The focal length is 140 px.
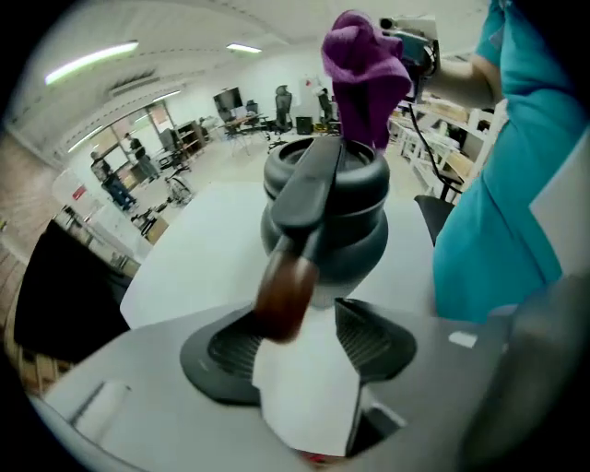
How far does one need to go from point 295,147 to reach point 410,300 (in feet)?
0.979

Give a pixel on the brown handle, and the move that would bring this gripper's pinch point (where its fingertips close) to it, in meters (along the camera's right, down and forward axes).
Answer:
(286, 286), offset (-0.014, -0.026, -0.041)

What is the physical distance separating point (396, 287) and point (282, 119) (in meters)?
2.785

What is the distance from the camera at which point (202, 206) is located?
0.425 metres

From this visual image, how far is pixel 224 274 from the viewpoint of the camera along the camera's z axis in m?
0.268

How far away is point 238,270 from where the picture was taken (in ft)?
0.888

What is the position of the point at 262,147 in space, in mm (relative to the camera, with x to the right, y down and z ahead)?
(-805, -1992, 2870)

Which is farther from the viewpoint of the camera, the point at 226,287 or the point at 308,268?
the point at 226,287

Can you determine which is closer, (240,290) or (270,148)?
(240,290)

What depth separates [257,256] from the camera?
0.289 m

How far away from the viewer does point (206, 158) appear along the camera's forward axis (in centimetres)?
305.5

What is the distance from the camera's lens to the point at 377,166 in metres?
0.075

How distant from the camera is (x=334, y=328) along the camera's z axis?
0.190 m

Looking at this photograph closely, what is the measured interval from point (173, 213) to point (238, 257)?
7.514 ft

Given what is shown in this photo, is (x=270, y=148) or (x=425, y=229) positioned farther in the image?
(x=270, y=148)

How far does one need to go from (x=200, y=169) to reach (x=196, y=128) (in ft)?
5.850

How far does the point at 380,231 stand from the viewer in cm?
10.6

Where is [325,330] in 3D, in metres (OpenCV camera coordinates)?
(0.045, 0.152, 0.190)
